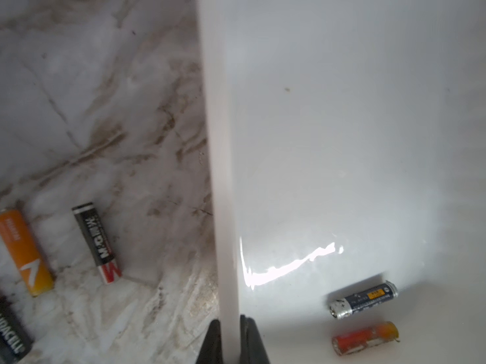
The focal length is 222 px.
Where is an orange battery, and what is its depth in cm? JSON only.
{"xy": [24, 252], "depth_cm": 11.2}
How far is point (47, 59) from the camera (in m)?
0.108
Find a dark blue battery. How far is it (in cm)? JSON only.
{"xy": [364, 299], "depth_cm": 14.5}
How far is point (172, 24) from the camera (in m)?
0.113
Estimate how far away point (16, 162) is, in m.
0.113
